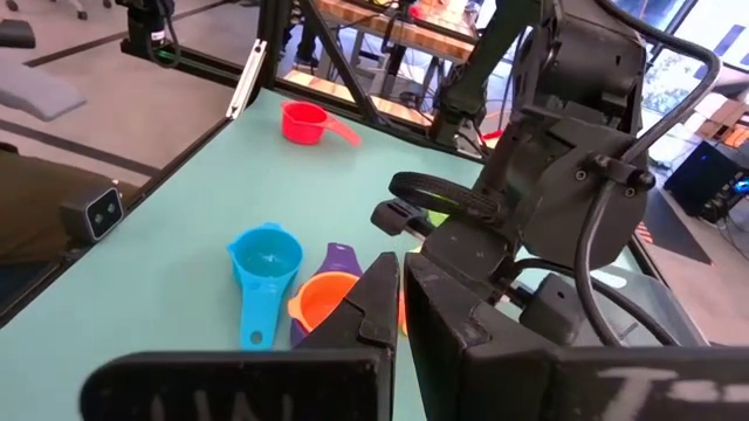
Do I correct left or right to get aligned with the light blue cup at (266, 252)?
Left.
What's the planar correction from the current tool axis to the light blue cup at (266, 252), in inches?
Left 5.0 inches, down 5.4 inches.
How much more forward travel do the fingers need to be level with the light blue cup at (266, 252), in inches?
11.1 inches.
